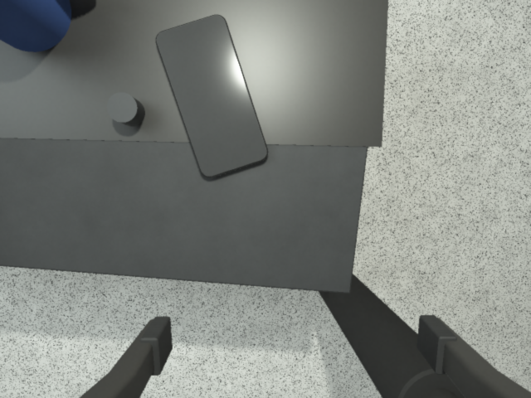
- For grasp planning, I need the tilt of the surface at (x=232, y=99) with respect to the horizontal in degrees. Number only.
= 0
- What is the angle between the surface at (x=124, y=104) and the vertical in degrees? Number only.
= 90
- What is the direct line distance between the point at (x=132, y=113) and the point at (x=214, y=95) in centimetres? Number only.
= 8.0
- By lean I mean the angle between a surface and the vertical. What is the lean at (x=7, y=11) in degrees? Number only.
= 0
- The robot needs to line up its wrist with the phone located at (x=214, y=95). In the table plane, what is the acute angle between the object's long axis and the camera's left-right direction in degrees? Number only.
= 72
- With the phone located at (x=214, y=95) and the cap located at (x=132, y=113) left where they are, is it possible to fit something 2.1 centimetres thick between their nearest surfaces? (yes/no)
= yes
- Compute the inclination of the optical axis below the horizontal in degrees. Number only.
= 85
